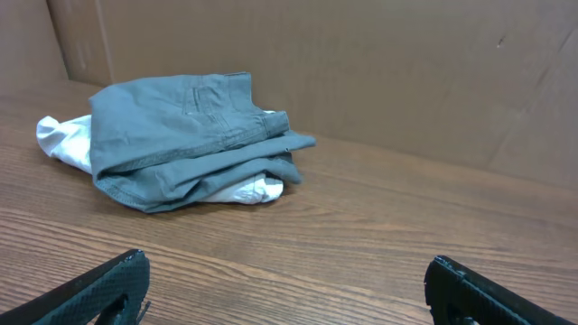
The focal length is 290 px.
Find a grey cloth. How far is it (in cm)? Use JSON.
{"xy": [185, 139], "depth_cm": 36.5}
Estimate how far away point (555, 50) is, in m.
0.49
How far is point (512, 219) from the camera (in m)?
0.46
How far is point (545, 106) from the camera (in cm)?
53.5
